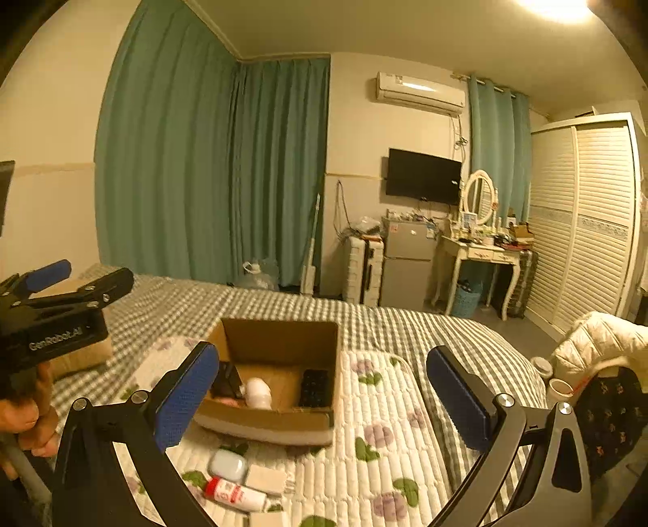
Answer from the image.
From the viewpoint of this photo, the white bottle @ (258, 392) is 36 cm away.
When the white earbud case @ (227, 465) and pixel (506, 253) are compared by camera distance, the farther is pixel (506, 253).
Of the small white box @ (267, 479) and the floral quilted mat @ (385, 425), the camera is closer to the small white box.
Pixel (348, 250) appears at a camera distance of 202 cm.
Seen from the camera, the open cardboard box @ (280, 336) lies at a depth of 44 cm.
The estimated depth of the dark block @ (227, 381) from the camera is 36 cm.
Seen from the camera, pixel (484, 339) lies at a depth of 48 cm.
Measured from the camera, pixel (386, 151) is 206 cm away.
